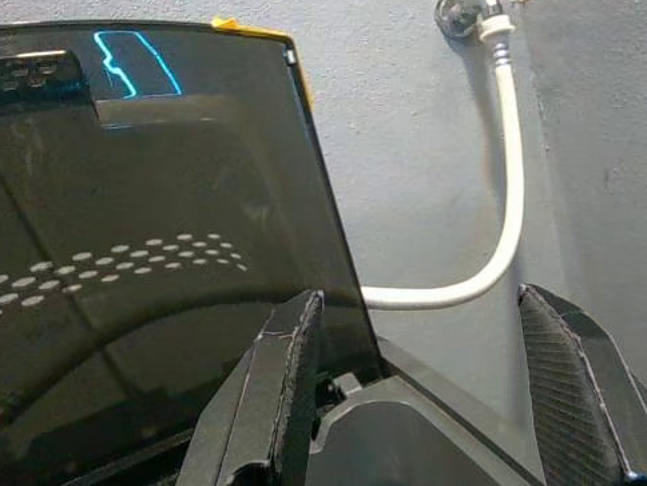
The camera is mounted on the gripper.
point (395, 229) z distance from camera	62.0cm
lens-to-point (64, 447) distance	38.3cm
closest between point (346, 76) and point (266, 338)	Point (266, 338)
point (336, 135) range from camera	56.7cm
point (491, 447) distance from viewpoint	32.7cm
line length point (64, 447) to point (28, 205)	16.9cm
point (336, 135) ↔ point (491, 447) distance	34.8cm
